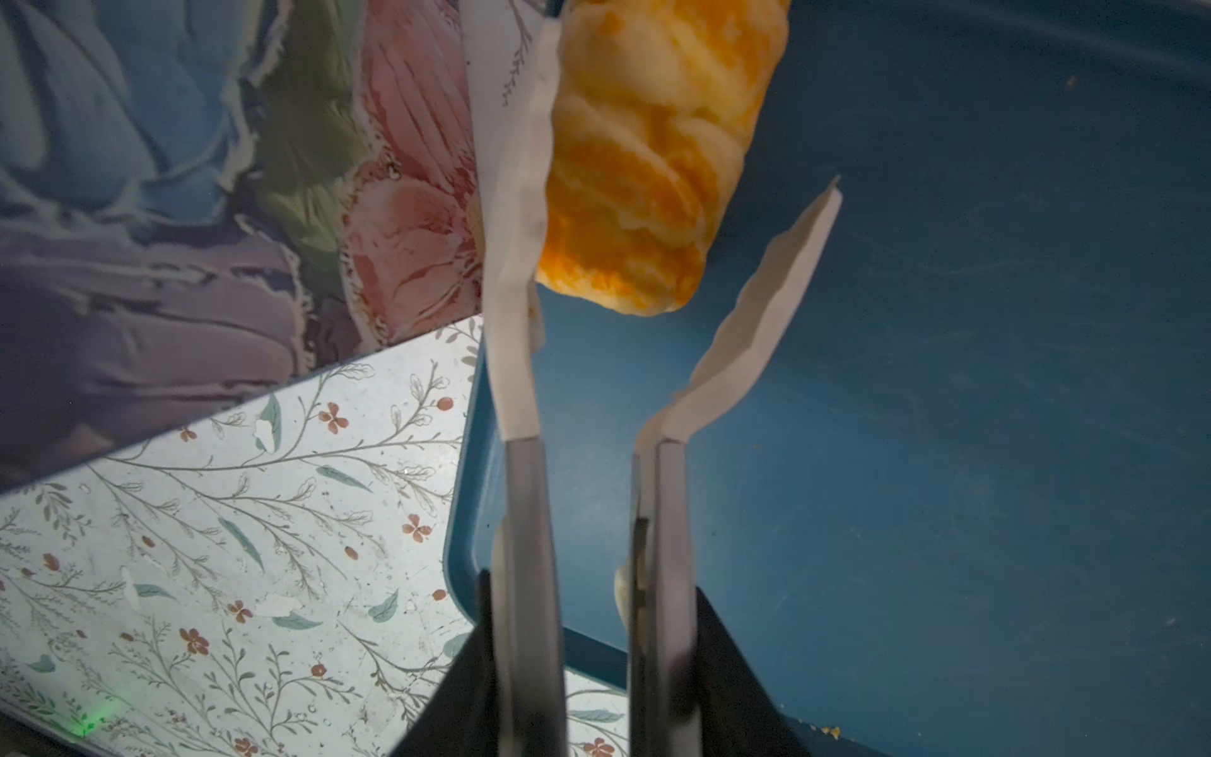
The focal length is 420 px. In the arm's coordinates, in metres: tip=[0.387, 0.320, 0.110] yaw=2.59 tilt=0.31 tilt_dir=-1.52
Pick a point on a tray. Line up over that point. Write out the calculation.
Tray: pixel (952, 479)
Spot straight below the gripper: (597, 610)
Offset right in the image ≈ 0.117 m
Offset up in the image ≈ -0.001 m
Image right, in the arm's axes = (cos(yaw), sin(yaw)) = (cos(2.59), sin(2.59)) = (-0.852, 0.524)
Image up, in the arm's axes = (-sin(yaw), cos(yaw)) = (-0.524, -0.852)
Move = offset right × image right + offset up × image up = 0.117 × (-0.852, 0.524) + (-0.001) × (-0.524, -0.852) = (-0.099, 0.062) m
New position = tip + move = (0.387, 0.320) + (-0.099, 0.062) = (0.288, 0.382) m
Length of the move = √((-0.099)² + 0.062²) = 0.117 m
Lined up to begin with (within 0.02 m)? 0.117 ≥ 0.02, so no
